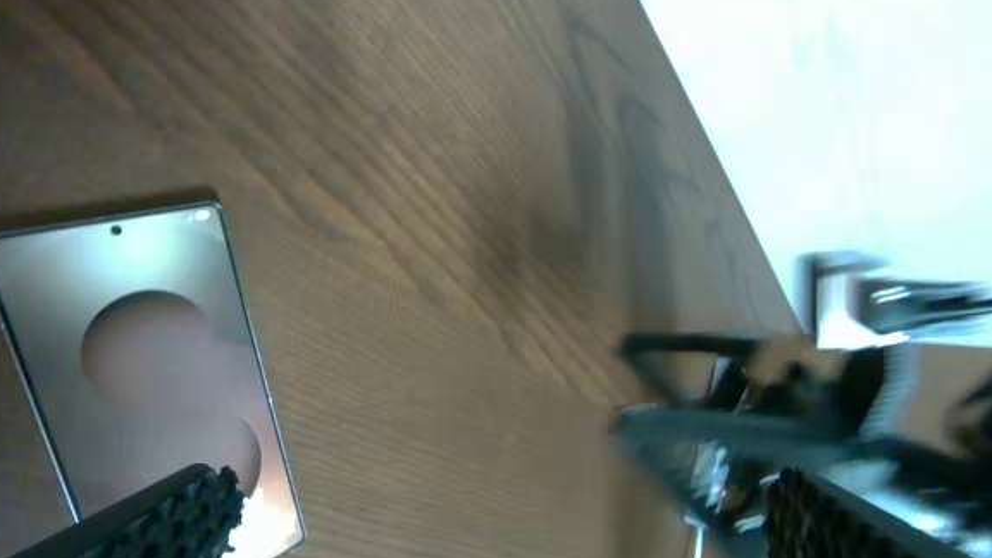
How far off is the phone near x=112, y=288 from whoever took this picture? A rough figure will do. Roughly 20 centimetres from the viewpoint.
Align with the phone: left or right? Confirmed: left.
